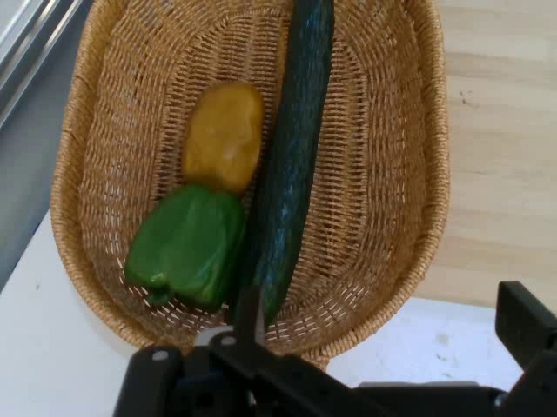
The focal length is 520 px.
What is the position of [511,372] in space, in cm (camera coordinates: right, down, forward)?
(16.4, 11.6, 37.5)

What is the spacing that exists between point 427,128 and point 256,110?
0.408ft

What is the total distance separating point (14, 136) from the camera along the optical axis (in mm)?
609

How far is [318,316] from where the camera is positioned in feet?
1.238

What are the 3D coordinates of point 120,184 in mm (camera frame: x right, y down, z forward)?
(-124, -18, 414)

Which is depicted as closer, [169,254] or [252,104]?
[169,254]

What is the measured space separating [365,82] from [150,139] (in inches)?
7.34

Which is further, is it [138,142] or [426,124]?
[138,142]

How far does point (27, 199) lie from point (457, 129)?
0.539 metres

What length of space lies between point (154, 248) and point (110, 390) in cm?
12.4

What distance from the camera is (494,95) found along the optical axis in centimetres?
44.7

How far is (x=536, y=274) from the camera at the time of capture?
1.297 feet

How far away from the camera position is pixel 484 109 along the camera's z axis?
17.48 inches

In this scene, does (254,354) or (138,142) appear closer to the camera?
(254,354)

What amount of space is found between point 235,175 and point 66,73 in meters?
0.377

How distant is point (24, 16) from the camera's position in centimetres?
52.5

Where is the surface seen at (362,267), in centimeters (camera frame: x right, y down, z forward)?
(6.2, 4.4, 39.0)

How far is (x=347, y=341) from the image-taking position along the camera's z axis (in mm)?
321

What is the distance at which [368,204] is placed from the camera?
40.9 centimetres

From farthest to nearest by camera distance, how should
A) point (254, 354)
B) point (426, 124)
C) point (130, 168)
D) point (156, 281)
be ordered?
point (130, 168), point (426, 124), point (156, 281), point (254, 354)

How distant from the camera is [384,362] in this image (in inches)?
15.04

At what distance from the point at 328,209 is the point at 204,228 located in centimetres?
10.7

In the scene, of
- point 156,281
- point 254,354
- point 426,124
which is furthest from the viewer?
point 426,124
